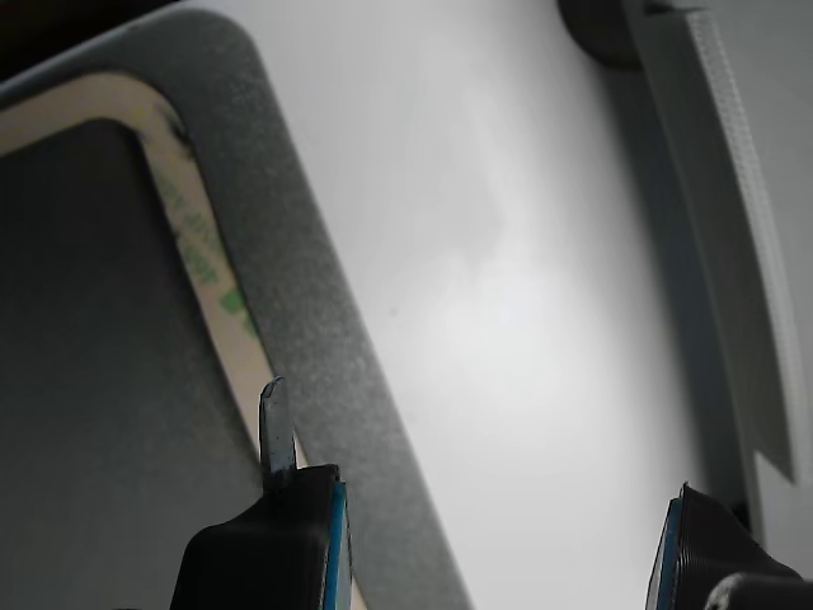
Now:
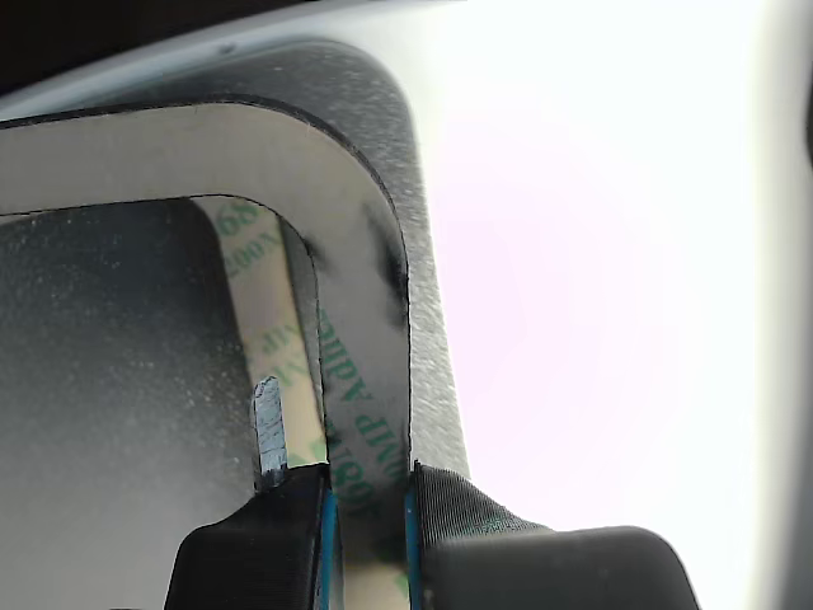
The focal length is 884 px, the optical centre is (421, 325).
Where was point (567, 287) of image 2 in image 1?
[410, 159]
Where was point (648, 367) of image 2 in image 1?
[493, 222]
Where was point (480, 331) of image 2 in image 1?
[349, 200]
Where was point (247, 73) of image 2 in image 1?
[161, 26]
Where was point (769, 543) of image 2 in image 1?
[658, 396]
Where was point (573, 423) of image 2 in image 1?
[440, 277]
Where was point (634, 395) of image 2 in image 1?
[487, 248]
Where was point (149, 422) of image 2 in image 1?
[107, 306]
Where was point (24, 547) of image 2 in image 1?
[14, 445]
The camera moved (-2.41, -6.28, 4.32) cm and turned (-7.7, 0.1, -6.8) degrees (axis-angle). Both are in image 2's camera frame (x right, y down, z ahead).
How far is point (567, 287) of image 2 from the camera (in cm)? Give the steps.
In image 1: (410, 159)
Lens distortion: small
With the camera's turn undone = (410, 159) rotated by (7.7, -0.1, 6.8) degrees = (436, 32)
Parallax in y = 32 - 287 = -255 px
Pixels from centre = 32 - 325 = -293 px
Depth = (focal length × move down - pixels from centre × move ahead) / parallax = (884 × (-6.28) - (-293) × 4.32) / (-255) = (-5551.52 - (-1265.76)) / (-255) = -4285.76 / (-255) = 16.8 cm
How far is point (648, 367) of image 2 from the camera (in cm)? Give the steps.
In image 1: (493, 222)
Lens distortion: too large to triangulate
Depth ≈ 17.7 cm
